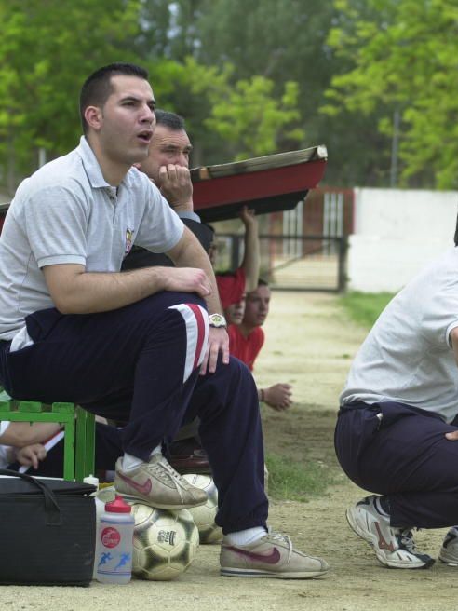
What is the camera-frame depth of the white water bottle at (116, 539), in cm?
986.7
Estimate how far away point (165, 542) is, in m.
10.141
